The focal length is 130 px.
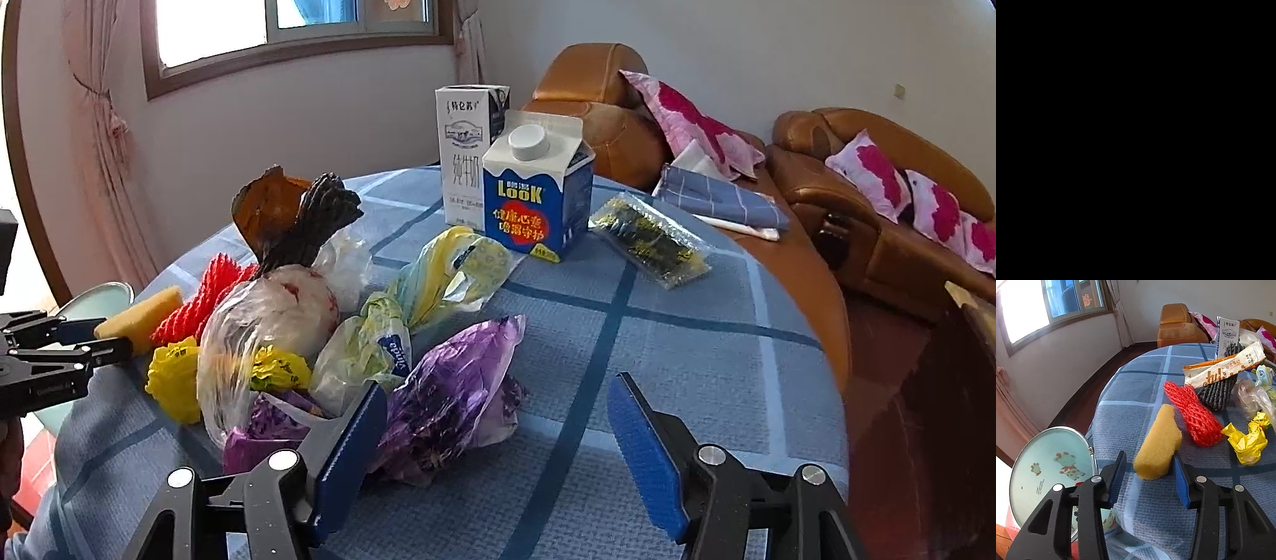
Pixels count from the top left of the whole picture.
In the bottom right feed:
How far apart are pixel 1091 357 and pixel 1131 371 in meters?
1.56

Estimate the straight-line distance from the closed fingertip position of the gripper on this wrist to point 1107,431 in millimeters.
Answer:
73

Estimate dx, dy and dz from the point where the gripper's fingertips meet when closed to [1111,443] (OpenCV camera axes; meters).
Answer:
(-0.042, -0.008, 0.032)

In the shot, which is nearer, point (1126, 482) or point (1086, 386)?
point (1126, 482)

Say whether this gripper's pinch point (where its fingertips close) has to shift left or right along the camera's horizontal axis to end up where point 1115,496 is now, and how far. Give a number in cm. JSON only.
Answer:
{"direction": "left", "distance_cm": 2.6}

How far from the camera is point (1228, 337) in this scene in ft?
0.73

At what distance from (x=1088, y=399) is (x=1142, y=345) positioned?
1648 mm

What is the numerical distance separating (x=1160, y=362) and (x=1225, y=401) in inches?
8.06

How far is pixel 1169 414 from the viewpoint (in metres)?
0.14

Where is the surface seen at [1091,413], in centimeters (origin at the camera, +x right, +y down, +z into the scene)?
(-43.5, -6.1, 126.3)

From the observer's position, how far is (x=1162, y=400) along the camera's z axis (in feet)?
0.68

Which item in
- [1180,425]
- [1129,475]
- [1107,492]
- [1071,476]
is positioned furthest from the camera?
[1071,476]

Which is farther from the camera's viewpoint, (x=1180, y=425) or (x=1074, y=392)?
(x=1074, y=392)

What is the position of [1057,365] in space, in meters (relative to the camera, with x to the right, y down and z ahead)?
(-0.796, -0.535, 1.078)

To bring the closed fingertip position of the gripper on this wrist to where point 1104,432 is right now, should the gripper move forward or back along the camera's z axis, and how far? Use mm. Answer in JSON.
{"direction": "forward", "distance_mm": 48}

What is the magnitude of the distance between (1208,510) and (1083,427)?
1.22 m

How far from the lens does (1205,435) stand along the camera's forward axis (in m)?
0.12

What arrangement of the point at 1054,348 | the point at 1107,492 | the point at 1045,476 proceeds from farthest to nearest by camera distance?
1. the point at 1054,348
2. the point at 1045,476
3. the point at 1107,492

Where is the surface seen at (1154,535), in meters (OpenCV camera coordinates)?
(0.013, 0.099, 0.080)

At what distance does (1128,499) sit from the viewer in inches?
4.35

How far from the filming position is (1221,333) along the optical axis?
22.4cm

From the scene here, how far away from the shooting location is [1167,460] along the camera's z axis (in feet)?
0.35

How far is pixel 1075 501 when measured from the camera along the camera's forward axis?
6.4 cm

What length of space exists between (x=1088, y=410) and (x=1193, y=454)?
1310 mm

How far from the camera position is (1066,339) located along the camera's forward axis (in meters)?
1.10

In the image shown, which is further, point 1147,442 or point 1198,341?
point 1198,341

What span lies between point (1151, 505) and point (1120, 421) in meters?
0.12
